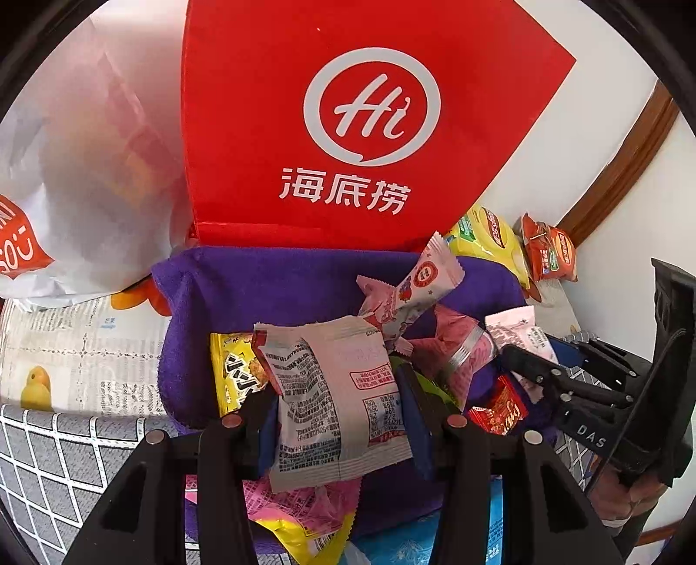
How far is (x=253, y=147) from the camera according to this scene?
137 mm

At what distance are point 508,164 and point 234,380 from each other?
42.2cm

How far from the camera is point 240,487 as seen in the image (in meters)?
0.055

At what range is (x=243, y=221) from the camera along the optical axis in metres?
0.189

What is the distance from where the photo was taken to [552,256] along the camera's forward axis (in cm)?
36.8

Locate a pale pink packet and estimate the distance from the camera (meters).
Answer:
[335,400], 0.094 meters

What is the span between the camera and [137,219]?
144 millimetres

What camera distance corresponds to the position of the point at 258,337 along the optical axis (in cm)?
10.4

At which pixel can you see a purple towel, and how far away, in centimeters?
(277, 278), 20.9 centimeters

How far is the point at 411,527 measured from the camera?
11.8 cm

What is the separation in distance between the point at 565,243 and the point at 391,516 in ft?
1.837

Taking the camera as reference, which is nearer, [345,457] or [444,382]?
[345,457]

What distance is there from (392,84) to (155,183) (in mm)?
174

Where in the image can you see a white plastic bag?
(78,183)

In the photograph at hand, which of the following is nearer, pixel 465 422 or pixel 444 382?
pixel 465 422

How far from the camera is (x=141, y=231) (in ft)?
0.502

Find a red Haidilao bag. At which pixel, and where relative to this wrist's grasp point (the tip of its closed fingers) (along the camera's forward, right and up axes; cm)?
(349, 121), offset (0.3, 0.4, 14.2)

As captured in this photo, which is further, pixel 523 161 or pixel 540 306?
pixel 540 306

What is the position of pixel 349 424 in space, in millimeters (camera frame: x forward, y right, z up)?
(90, 2, -45)

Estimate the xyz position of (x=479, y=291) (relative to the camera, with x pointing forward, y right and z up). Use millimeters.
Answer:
(276, 154, 11)

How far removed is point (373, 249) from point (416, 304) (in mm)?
111
